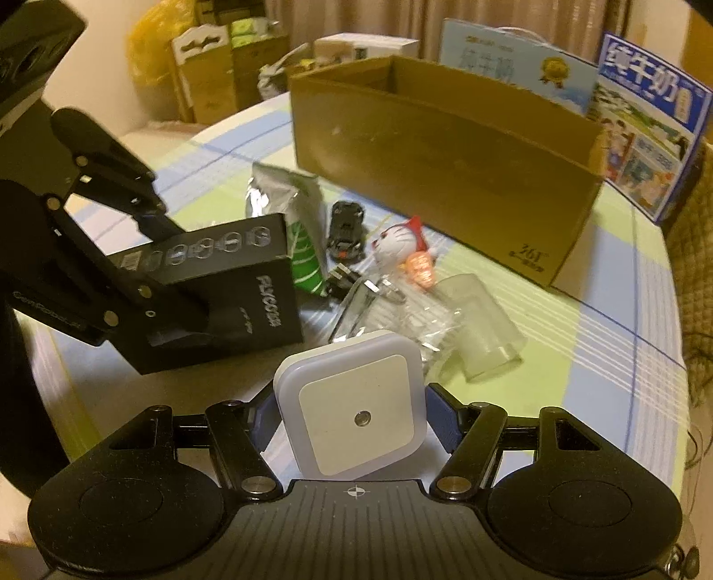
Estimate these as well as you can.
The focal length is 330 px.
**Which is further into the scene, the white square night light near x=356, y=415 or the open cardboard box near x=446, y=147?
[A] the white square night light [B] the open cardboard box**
[B] the open cardboard box

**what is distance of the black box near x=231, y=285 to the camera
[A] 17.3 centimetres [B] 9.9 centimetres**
[A] 17.3 centimetres

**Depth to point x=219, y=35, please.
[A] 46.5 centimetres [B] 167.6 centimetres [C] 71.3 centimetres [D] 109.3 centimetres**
[D] 109.3 centimetres

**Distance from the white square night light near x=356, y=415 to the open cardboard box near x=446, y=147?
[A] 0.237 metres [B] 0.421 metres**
[A] 0.237 metres

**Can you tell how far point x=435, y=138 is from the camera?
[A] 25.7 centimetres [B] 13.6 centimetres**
[A] 25.7 centimetres

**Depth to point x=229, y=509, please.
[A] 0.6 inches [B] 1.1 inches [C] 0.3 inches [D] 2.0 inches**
[D] 2.0 inches

